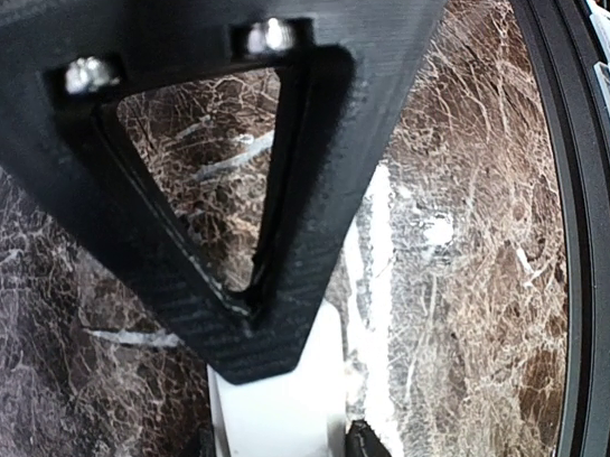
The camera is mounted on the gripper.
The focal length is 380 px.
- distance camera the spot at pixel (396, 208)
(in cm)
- 13.0 cm.
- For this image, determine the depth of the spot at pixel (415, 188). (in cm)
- 13.3 cm.
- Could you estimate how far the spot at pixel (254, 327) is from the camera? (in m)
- 0.069 m.
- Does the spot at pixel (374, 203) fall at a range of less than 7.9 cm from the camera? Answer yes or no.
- No.
